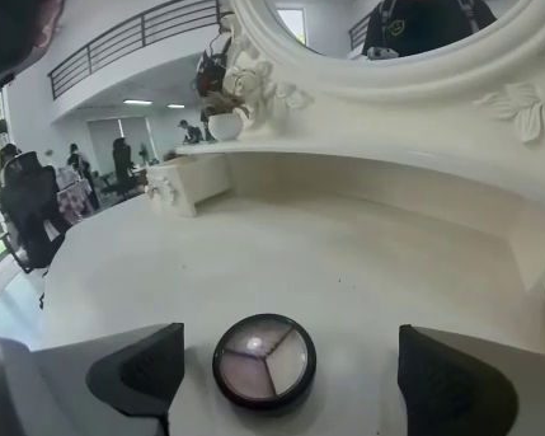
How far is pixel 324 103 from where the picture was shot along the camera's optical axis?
10.13 inches

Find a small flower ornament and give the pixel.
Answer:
[219,78]

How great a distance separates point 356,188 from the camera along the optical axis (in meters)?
0.26

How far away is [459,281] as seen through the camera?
10.6 centimetres

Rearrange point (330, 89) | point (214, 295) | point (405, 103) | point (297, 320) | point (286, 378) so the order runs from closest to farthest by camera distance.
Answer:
1. point (286, 378)
2. point (297, 320)
3. point (214, 295)
4. point (405, 103)
5. point (330, 89)

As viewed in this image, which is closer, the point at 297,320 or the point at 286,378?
the point at 286,378

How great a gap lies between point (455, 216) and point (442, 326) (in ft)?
0.53

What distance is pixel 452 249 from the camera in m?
0.14

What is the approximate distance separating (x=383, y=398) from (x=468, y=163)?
0.481 ft

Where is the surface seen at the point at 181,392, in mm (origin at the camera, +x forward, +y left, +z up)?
(75, 51, -90)

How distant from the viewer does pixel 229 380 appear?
0.07 meters

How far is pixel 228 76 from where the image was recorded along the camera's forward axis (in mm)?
359

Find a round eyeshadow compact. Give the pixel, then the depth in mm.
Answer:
(264, 362), 79 mm

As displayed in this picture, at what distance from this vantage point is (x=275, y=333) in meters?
0.09

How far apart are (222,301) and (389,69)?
29.0cm

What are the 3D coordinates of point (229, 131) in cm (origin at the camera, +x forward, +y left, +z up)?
(31.7, 7.6, 14.8)

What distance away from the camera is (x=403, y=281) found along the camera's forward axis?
0.398 ft

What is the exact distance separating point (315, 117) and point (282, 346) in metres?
0.30

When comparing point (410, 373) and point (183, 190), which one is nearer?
point (410, 373)
